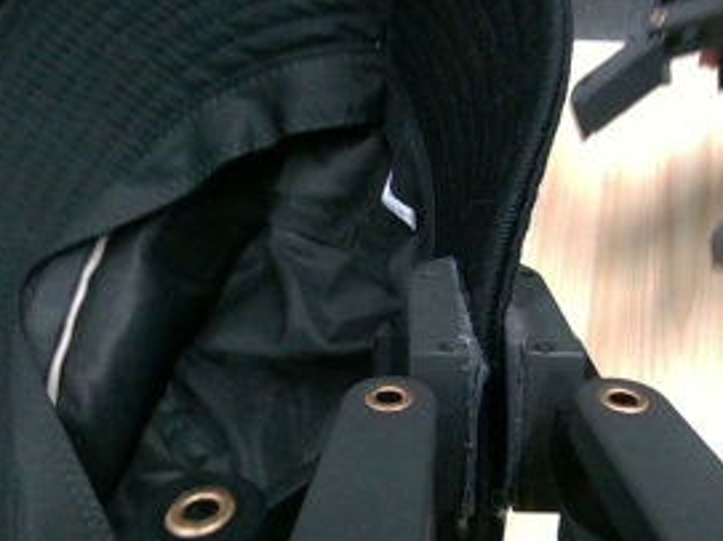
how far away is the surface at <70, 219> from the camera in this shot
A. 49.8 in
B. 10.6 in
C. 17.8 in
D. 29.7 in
B.
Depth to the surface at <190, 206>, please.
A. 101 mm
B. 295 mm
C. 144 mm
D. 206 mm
B.
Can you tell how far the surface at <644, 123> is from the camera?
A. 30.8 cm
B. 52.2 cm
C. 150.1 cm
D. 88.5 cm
A.
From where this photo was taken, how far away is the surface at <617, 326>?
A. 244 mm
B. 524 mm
A.
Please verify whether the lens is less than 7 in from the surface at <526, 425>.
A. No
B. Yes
B.
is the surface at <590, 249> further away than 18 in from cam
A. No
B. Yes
A.
